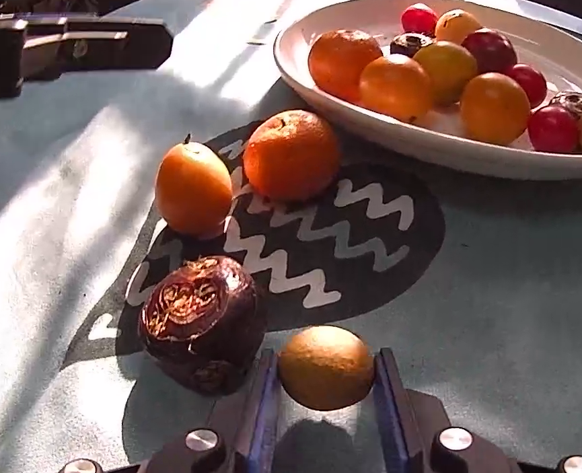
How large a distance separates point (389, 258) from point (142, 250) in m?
0.110

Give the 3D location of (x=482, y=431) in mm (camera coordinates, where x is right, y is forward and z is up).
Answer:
(60, 111, -62)

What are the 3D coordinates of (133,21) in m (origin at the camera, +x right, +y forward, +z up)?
(-0.058, 0.126, 0.077)

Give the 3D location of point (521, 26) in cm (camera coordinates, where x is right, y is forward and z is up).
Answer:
(19.5, 28.7, 18.8)

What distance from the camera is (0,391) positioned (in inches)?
5.33

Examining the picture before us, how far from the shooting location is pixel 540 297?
14.1 centimetres

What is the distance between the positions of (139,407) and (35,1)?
10.041 feet

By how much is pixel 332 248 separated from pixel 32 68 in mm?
131

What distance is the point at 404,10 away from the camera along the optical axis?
12.57 inches

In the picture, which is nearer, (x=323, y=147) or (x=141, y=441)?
(x=141, y=441)

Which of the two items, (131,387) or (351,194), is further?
(351,194)

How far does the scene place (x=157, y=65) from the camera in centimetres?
14.0

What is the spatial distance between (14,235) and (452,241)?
23.1cm

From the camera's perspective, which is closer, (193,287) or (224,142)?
(193,287)

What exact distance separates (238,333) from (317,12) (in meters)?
0.267

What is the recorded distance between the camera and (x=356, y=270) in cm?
16.4

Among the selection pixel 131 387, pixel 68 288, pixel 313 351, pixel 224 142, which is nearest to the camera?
pixel 313 351

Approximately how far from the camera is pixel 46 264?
18.2cm

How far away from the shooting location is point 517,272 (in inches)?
5.95

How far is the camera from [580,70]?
249 millimetres

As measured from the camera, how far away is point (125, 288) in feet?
0.551

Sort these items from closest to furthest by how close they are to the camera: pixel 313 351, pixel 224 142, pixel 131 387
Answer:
pixel 313 351
pixel 131 387
pixel 224 142

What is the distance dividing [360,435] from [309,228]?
0.093 metres
